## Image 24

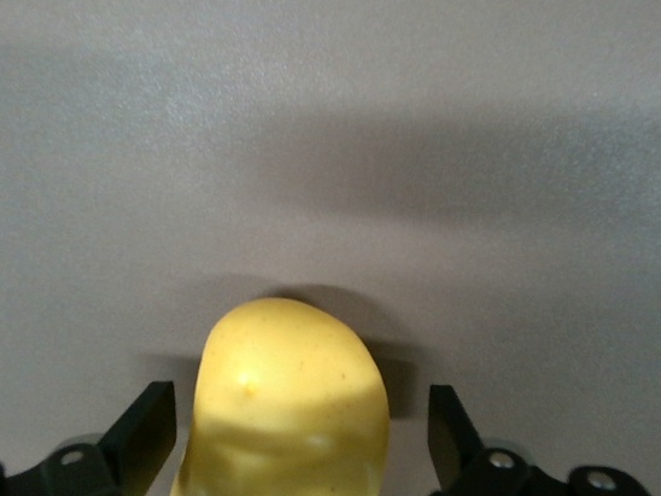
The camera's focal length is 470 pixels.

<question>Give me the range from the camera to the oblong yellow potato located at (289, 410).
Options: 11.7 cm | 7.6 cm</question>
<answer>11.7 cm</answer>
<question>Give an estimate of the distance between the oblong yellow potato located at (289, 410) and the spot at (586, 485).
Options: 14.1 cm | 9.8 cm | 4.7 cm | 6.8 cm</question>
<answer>6.8 cm</answer>
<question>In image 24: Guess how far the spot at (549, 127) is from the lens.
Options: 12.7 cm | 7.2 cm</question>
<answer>12.7 cm</answer>
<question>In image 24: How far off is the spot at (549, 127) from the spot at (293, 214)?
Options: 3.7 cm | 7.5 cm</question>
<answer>7.5 cm</answer>
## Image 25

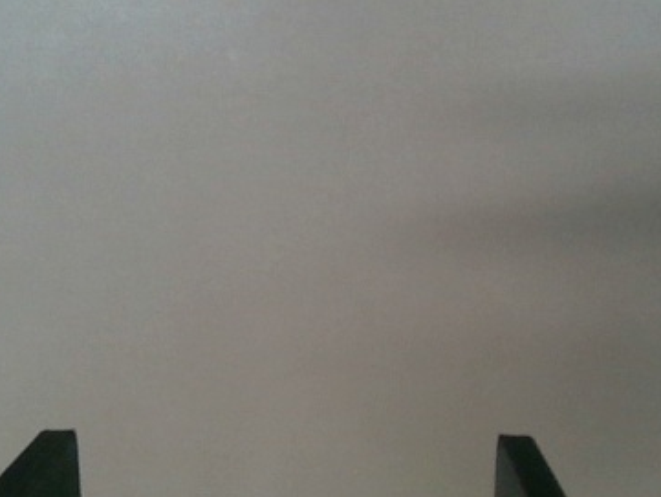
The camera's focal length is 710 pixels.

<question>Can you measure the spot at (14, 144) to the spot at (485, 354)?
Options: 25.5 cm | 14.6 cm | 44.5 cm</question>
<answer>44.5 cm</answer>
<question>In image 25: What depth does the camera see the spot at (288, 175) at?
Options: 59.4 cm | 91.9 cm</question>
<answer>59.4 cm</answer>
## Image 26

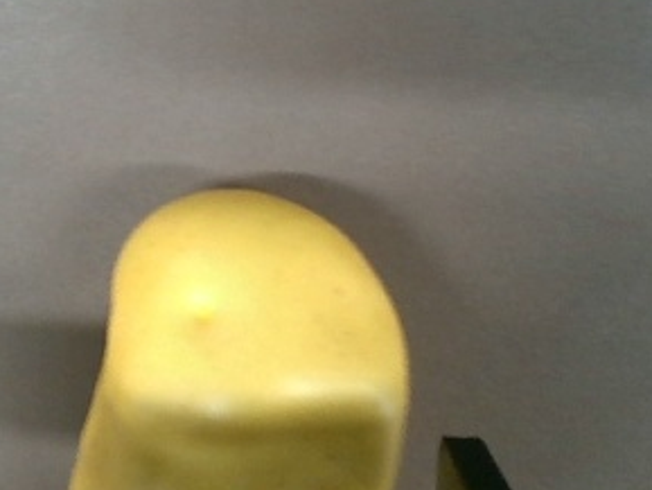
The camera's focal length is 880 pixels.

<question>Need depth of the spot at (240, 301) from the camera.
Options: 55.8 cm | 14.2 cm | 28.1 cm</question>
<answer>14.2 cm</answer>
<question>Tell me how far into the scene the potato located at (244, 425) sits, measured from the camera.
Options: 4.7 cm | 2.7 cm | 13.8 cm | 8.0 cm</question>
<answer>13.8 cm</answer>
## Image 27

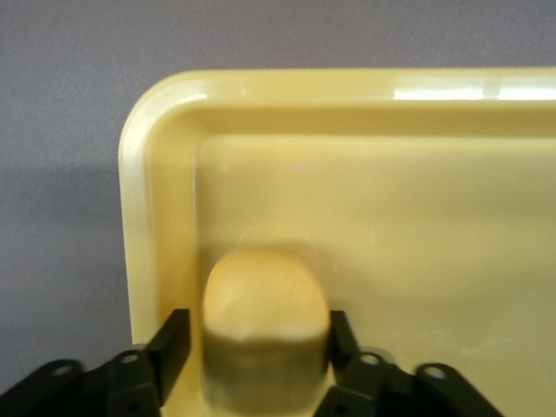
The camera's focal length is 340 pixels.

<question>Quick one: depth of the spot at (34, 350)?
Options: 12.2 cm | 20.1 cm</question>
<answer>20.1 cm</answer>
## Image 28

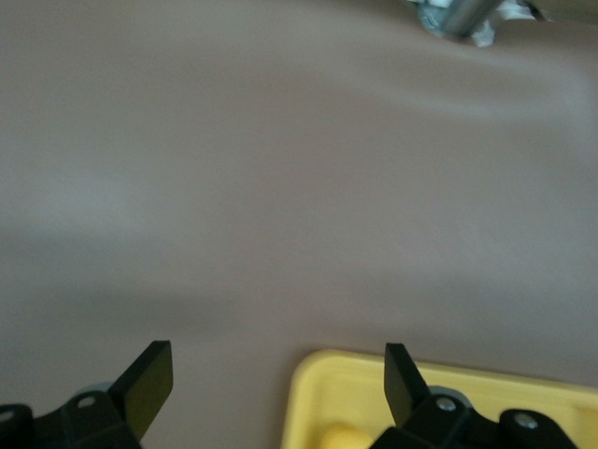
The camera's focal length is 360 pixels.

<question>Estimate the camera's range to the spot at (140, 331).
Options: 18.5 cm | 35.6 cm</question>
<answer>35.6 cm</answer>
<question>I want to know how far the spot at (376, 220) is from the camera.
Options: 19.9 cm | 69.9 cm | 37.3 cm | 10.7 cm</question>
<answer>37.3 cm</answer>
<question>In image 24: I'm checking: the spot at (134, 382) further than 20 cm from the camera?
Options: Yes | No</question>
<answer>No</answer>
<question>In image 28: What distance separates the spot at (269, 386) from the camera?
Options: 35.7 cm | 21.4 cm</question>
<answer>35.7 cm</answer>
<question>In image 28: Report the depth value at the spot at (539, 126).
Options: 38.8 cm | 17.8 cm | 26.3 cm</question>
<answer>38.8 cm</answer>
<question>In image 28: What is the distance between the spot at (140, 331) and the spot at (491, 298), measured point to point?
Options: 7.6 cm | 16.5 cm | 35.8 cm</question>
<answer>35.8 cm</answer>
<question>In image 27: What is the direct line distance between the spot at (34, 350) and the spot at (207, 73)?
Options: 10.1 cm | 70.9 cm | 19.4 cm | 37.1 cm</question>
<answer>19.4 cm</answer>
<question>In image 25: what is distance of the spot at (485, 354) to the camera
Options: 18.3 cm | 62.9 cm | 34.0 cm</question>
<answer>62.9 cm</answer>
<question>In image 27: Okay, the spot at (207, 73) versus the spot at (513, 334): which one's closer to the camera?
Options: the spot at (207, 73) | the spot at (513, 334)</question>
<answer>the spot at (207, 73)</answer>
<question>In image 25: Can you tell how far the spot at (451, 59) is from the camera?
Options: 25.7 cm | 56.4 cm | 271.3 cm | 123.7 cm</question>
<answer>56.4 cm</answer>
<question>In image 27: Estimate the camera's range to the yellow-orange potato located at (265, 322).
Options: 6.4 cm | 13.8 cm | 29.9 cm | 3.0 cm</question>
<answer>13.8 cm</answer>
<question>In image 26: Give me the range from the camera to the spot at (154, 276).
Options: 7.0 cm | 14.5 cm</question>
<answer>14.5 cm</answer>
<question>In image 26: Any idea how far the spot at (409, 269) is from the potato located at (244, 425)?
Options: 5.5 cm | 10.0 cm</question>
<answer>5.5 cm</answer>
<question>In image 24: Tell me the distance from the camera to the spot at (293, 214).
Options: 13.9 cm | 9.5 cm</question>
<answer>13.9 cm</answer>
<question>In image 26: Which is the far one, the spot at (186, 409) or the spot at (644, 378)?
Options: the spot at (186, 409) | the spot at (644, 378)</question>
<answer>the spot at (644, 378)</answer>
